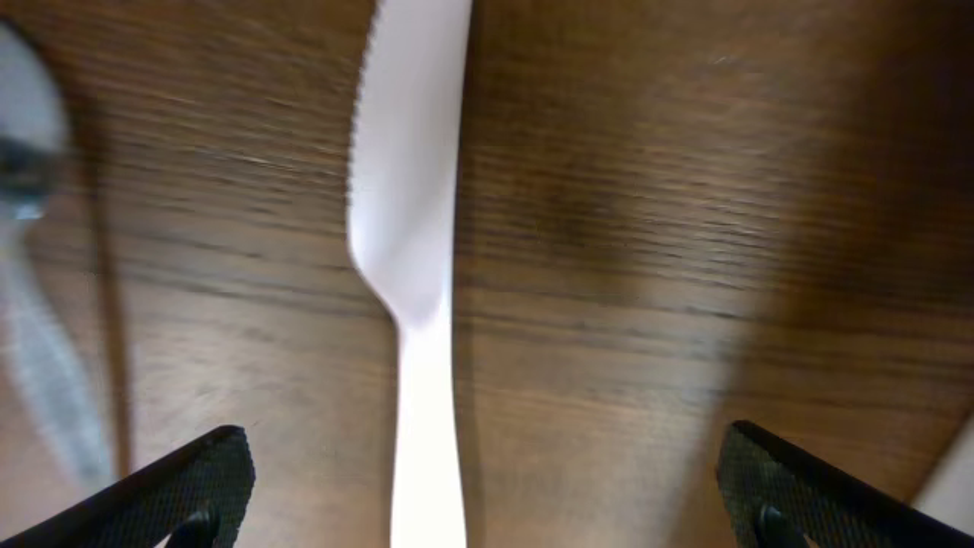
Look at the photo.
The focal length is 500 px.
Query: Quick check: is the white serrated plastic knife located at (411, 89) within 4 cm of the fingertips on the gripper, as the crow flies?
Result: No.
Query: Would you say my fingertips are to the left of the shiny metal spoon located at (46, 367)?
Result: No.
Query: Would the fingertips stop short of the shiny metal spoon located at (46, 367) with the gripper advancing 5 cm?
Result: No.
Query: Which vertical direction in the image is the white serrated plastic knife located at (411, 89) from the shiny metal spoon located at (46, 367)? Answer up or down.
Result: up
